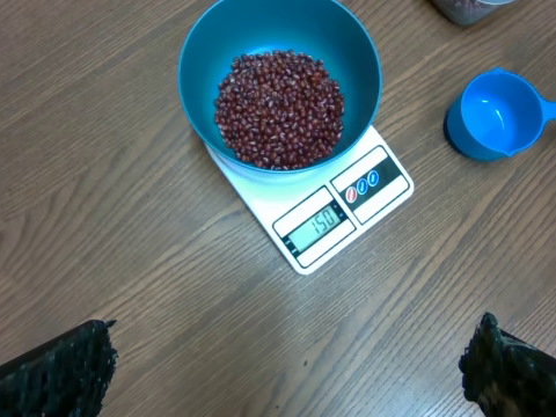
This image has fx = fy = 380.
Question: At what distance from the camera does the spot at (x=7, y=213) appear?
Answer: 38.8 cm

Question: How far is the spot at (x=143, y=253) from where the picture was taken?
Answer: 38.3 cm

Question: Checking: how far is the spot at (x=51, y=246) from my camera right now?
Answer: 38.3 cm

